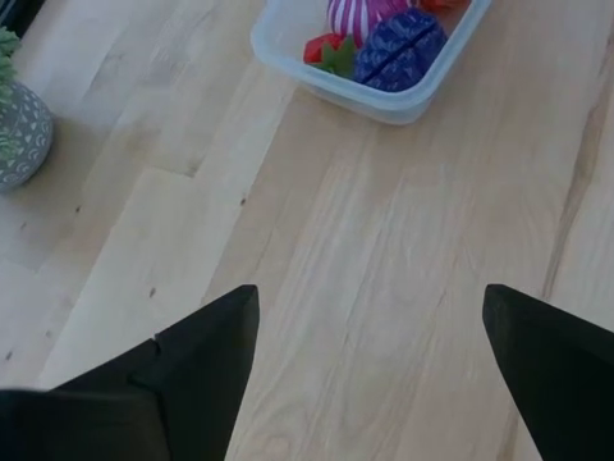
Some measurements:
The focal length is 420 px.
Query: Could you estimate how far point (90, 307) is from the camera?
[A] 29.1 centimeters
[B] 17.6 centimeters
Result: A
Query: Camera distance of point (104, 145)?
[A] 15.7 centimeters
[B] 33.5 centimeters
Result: B
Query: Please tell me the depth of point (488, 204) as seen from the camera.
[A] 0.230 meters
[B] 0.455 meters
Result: A
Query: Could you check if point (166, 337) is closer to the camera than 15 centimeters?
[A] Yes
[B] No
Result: A
